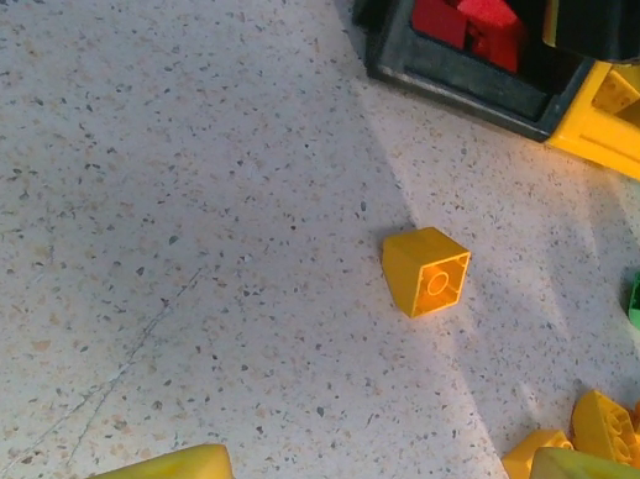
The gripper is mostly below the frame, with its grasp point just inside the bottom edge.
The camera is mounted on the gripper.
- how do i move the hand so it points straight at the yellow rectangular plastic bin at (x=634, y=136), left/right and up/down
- 0.153 metres right / 0.028 metres up
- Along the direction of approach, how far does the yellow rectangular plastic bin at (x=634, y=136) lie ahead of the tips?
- about 0.236 metres
